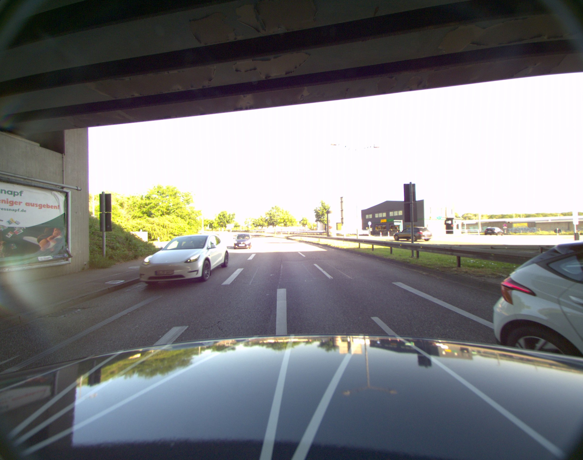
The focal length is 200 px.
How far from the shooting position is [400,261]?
29.6ft

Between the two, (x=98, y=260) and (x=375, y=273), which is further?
(x=98, y=260)

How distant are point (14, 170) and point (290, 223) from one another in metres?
45.1

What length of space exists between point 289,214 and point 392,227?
27508 millimetres

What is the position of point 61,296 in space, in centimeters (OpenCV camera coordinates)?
(-617, 171, 548)

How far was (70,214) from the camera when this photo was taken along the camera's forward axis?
780cm

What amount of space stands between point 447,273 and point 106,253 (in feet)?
49.0

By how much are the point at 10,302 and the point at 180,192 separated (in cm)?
5793

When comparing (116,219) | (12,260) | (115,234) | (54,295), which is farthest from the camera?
(116,219)

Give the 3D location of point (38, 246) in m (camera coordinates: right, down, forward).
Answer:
(-8.31, 0.47, 6.69)

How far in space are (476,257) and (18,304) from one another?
11.8m

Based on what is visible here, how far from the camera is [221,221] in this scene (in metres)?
55.1

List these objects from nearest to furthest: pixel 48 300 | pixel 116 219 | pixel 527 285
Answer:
pixel 527 285
pixel 48 300
pixel 116 219

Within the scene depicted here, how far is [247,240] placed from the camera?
21.0 m

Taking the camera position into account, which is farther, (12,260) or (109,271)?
(109,271)

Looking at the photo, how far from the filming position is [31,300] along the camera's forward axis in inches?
205

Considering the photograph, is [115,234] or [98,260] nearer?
[98,260]

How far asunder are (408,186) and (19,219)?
14.2 metres

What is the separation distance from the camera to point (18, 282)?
20.7ft

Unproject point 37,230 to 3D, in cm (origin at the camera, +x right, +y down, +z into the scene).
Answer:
(-832, -7, 668)

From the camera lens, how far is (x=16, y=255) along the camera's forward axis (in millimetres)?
6162

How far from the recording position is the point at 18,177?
6.34 metres

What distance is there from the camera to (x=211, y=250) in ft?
25.3
